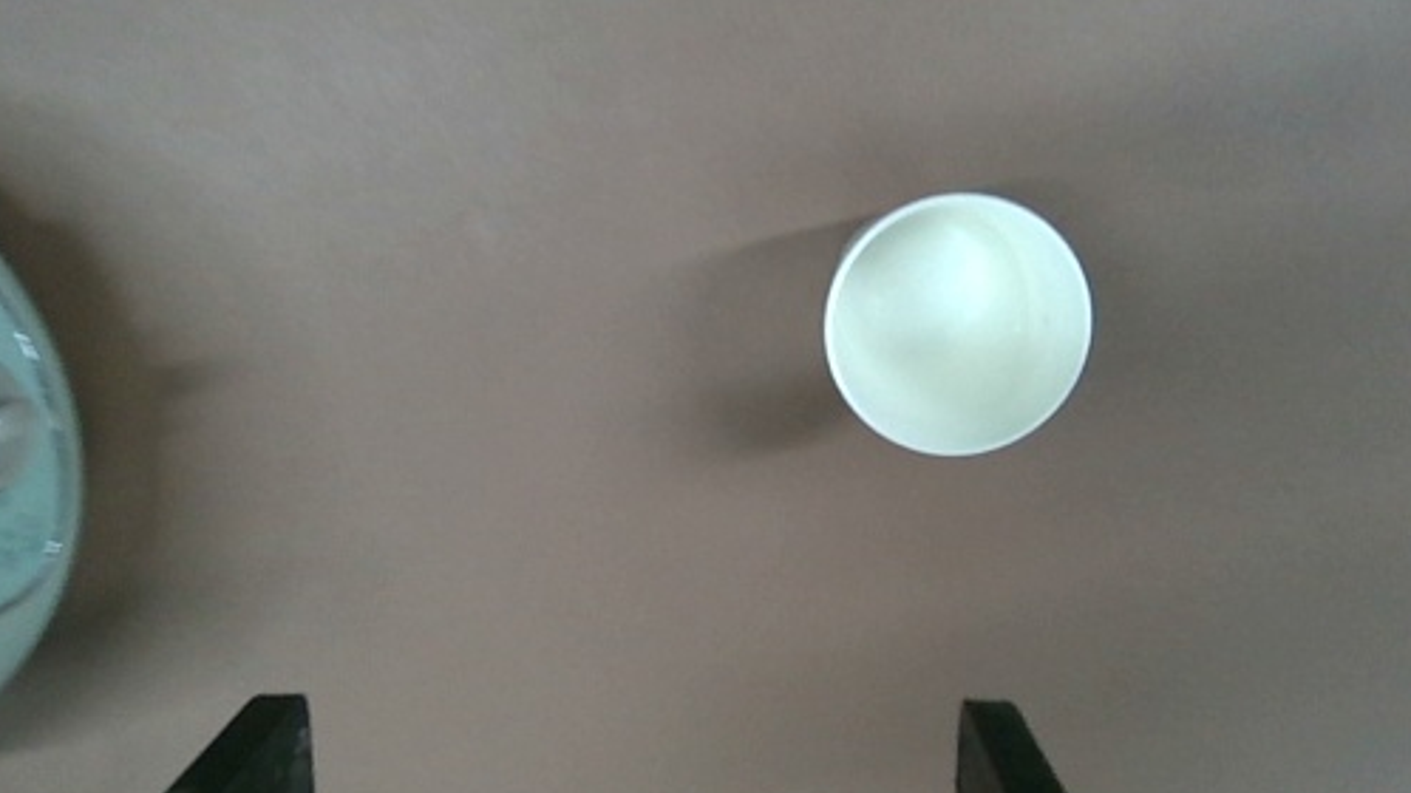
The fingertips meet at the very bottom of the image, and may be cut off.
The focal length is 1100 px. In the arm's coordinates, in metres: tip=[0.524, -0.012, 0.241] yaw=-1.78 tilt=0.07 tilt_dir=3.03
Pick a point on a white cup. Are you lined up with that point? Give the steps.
White cup: pixel (961, 295)
Going straight down, the gripper lands at: (671, 405)
Gap right in the picture ≈ 0.105 m
Gap up in the picture ≈ 0.040 m
Picture right, in the arm's axes = (cos(yaw), sin(yaw)) = (cos(-1.78), sin(-1.78)) = (-0.208, -0.978)
Picture up, in the arm's axes = (-sin(yaw), cos(yaw)) = (0.978, -0.208)
Move = gap right * picture right + gap up * picture up = 0.105 * (-0.208, -0.978) + 0.040 * (0.978, -0.208) = (0.017, -0.111) m
Target = tip + move = (0.524, -0.012) + (0.017, -0.111) = (0.541, -0.123) m
Length of the move = sqrt(0.017^2 + (-0.111)^2) = 0.112 m
Lined up (within 0.02 m)? 0.112 >= 0.02, so no
